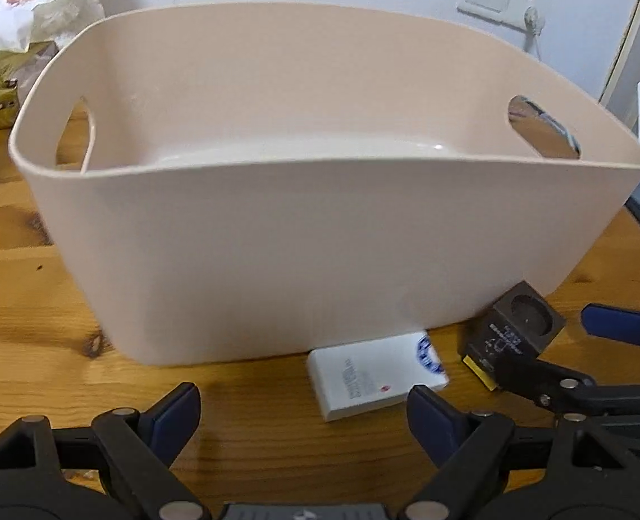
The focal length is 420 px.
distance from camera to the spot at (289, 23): 252 millimetres
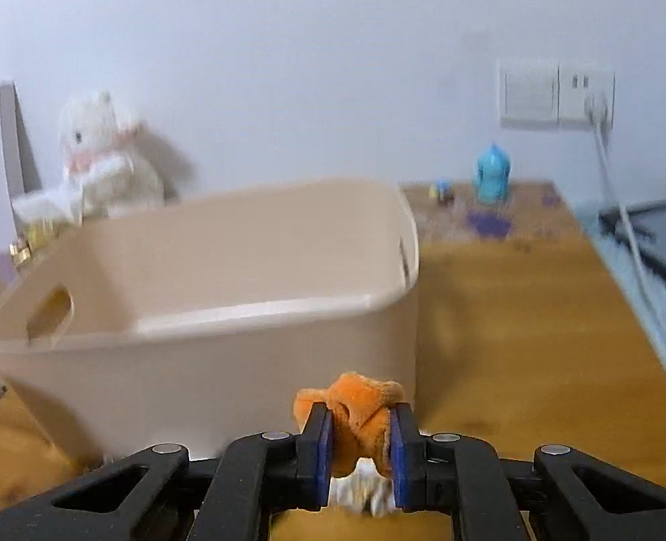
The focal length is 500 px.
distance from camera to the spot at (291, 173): 731 millimetres
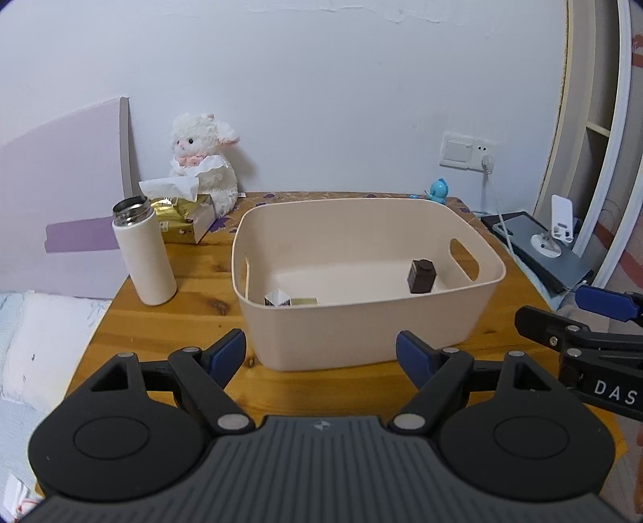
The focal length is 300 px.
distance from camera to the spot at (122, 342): 328 millimetres
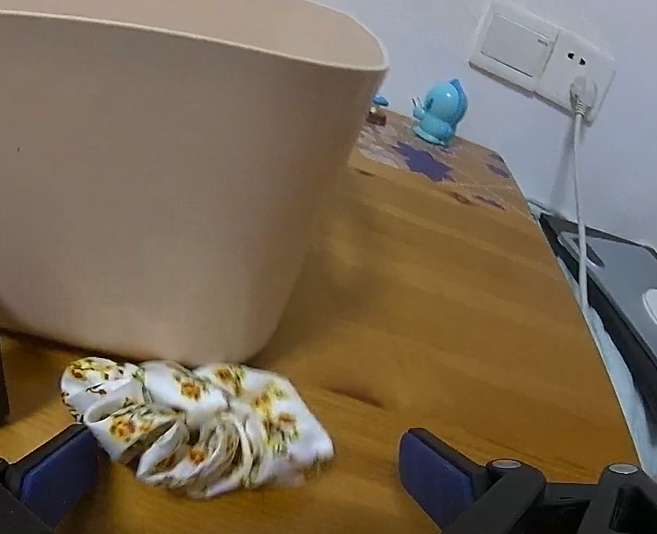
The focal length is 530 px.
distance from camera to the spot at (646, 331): 444 millimetres
